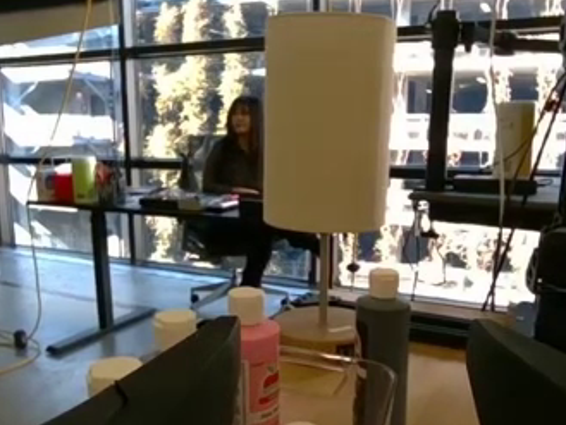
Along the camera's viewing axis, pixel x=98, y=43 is 409.3 centimeters out.
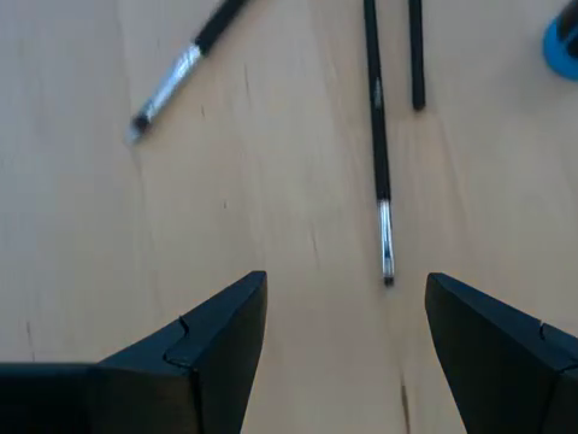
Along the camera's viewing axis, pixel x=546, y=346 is 6.2 centimeters out.
